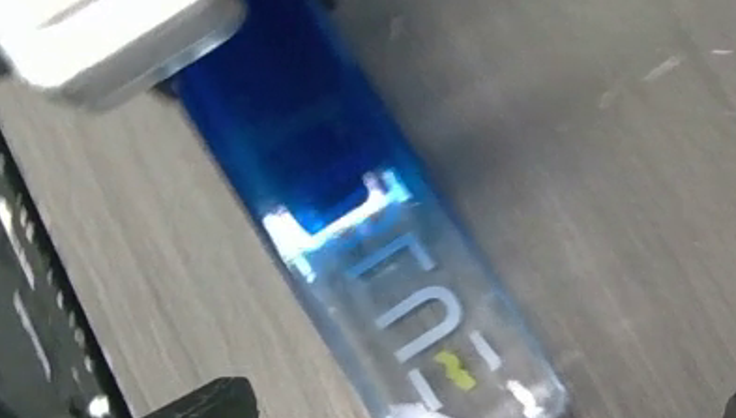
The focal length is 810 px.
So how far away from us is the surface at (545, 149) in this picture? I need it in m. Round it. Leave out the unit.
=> 0.34
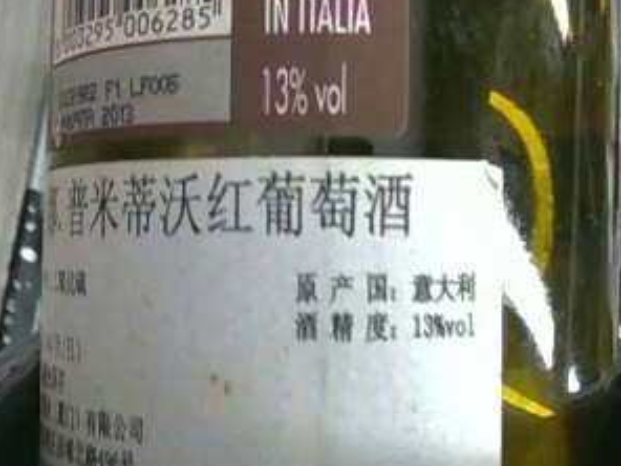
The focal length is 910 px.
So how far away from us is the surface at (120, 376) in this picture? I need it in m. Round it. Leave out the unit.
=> 0.09
